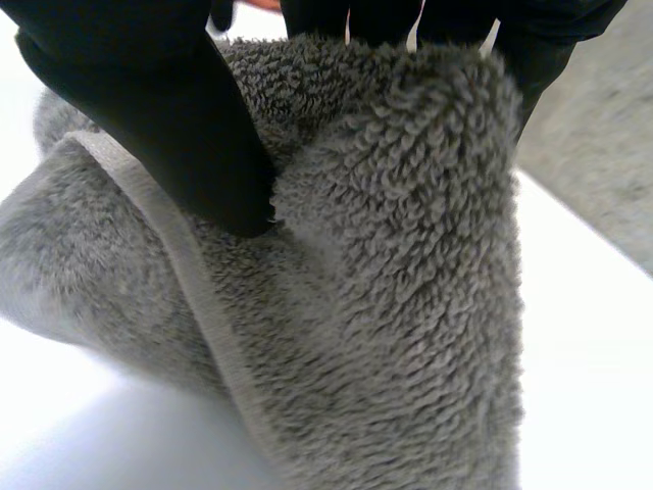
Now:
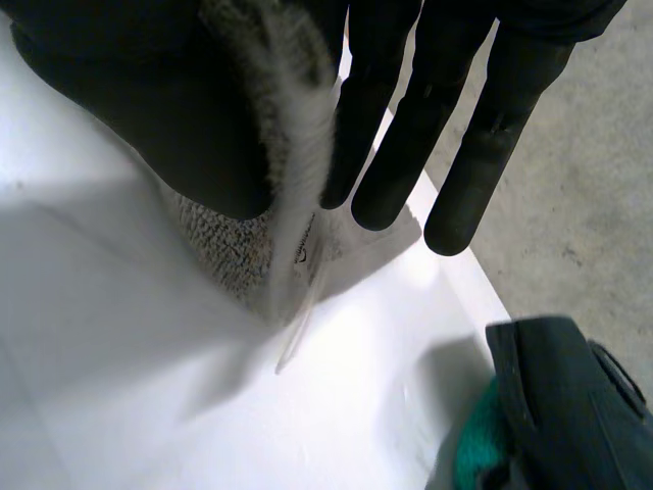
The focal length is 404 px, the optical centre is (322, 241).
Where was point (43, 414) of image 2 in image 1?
out of view
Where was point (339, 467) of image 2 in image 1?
out of view
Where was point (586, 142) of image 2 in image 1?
out of view
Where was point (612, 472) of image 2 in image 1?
out of view
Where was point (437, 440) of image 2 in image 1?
out of view
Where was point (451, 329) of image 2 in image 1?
out of view
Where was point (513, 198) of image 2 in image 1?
out of view
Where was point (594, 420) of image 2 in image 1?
out of view
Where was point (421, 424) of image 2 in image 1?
out of view
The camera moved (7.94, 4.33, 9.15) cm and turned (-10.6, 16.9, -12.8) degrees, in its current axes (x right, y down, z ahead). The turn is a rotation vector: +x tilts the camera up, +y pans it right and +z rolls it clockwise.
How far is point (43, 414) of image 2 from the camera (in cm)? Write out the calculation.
Same point in image 1: out of view, so can't triangulate
Estimated depth ≈ 10.9 cm
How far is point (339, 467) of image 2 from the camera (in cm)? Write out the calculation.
Same point in image 1: out of view, so can't triangulate
Estimated depth ≈ 18.1 cm
